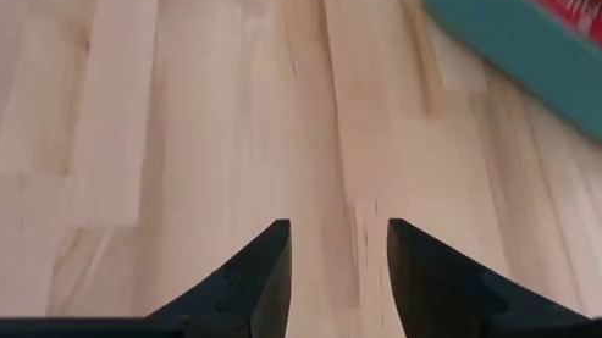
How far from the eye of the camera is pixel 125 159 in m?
0.264

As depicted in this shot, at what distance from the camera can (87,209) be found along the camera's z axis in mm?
248

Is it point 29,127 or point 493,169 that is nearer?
point 29,127

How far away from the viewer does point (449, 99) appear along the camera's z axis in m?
0.324

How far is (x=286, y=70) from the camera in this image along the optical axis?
1.019 feet

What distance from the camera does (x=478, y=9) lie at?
30.3cm

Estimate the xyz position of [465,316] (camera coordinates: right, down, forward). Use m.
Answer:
(0.028, 0.025, 0.066)

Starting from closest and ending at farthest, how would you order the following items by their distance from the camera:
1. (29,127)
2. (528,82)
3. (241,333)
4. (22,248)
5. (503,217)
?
(241,333) → (22,248) → (29,127) → (503,217) → (528,82)

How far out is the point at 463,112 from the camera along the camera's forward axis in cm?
32.1

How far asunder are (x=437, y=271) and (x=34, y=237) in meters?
0.248

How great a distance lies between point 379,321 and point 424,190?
0.099m

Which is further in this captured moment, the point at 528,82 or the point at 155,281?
the point at 528,82

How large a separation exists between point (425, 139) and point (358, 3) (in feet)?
0.460

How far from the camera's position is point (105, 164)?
0.261 m

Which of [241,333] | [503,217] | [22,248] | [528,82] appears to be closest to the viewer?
[241,333]

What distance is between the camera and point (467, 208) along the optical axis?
0.289m

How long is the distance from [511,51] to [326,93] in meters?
0.153

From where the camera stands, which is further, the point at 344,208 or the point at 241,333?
the point at 344,208

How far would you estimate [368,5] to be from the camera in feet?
1.147

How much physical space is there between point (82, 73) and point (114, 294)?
6.25 inches

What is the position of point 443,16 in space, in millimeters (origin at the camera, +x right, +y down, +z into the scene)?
(123, -131, 333)

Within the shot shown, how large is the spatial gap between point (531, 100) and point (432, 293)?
32.3cm

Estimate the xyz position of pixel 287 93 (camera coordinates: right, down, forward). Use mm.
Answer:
(-10, -58, 302)
